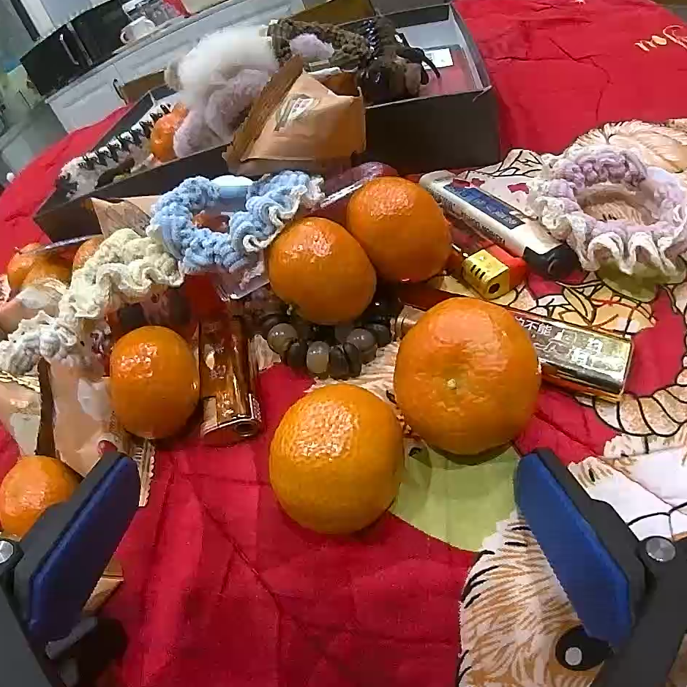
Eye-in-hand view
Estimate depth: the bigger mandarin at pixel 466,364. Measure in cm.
10.3 cm.
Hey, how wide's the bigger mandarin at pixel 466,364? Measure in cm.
3.7 cm.
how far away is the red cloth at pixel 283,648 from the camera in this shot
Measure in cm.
9.7 cm.
